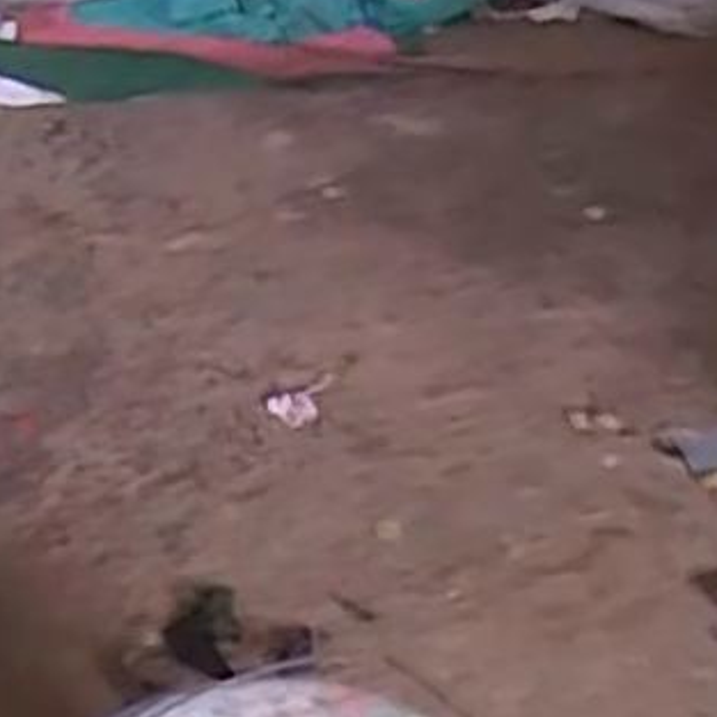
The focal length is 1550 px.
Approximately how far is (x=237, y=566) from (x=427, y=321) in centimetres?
29.6

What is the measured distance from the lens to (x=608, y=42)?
1.563 meters

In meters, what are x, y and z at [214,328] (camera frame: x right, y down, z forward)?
(-0.106, -0.022, 1.142)

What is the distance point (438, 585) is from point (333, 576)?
6.6 cm

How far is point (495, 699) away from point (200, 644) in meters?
0.175

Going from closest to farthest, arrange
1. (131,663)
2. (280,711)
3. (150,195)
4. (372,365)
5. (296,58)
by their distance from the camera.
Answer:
(280,711)
(131,663)
(372,365)
(150,195)
(296,58)

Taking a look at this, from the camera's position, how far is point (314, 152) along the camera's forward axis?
1308mm

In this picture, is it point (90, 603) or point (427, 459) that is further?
point (427, 459)

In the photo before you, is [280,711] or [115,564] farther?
[115,564]

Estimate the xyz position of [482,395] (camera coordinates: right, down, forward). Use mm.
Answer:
(89, 26, 1129)

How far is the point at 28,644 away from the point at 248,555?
0.478 ft

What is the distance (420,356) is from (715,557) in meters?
0.260

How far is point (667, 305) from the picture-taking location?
1.234 m

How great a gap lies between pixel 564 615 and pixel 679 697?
0.085 meters

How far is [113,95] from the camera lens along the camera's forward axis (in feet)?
4.481

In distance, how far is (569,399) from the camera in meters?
1.141

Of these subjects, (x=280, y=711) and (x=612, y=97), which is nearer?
(x=280, y=711)

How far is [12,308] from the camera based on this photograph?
1.131 metres

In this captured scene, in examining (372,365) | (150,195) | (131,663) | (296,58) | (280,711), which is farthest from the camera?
(296,58)

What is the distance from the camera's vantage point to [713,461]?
3.587 ft

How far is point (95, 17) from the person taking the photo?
4.369ft

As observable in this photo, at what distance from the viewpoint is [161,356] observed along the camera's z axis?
1112mm

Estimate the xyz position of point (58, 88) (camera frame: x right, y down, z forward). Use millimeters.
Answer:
(-264, -238, 1354)
